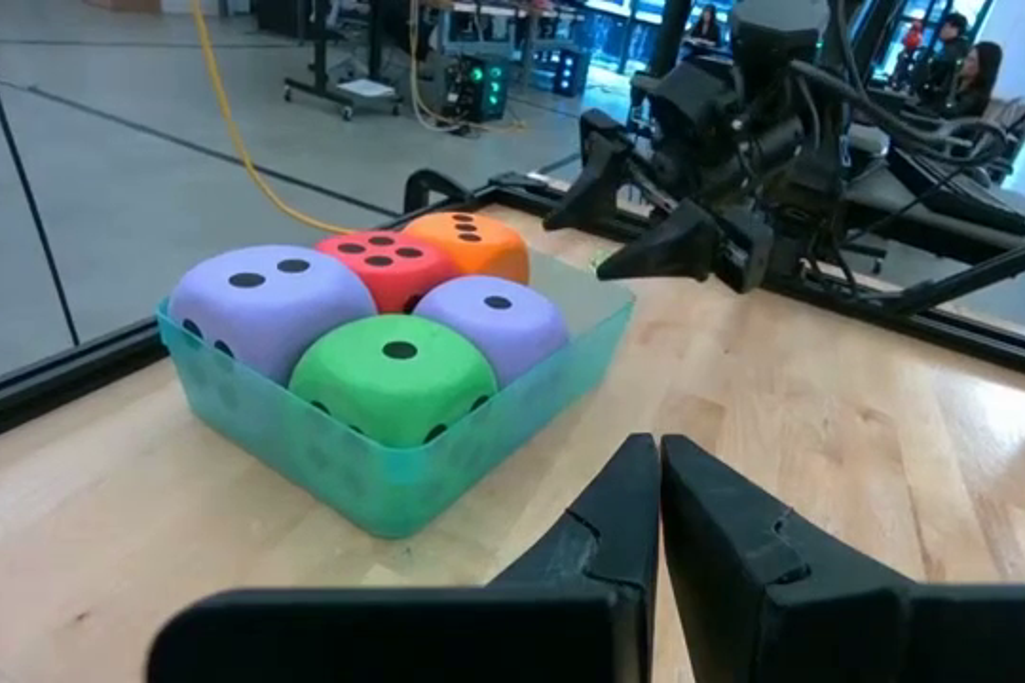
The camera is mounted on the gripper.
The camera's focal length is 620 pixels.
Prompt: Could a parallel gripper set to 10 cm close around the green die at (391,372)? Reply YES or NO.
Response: YES

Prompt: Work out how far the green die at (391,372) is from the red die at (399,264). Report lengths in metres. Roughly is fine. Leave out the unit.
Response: 0.12

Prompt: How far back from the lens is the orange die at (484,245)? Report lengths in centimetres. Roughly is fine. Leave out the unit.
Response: 44

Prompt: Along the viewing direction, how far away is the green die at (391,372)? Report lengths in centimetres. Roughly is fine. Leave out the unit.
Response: 29

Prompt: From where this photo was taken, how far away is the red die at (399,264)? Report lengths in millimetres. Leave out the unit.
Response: 385

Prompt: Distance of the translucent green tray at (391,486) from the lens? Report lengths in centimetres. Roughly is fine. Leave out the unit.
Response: 29

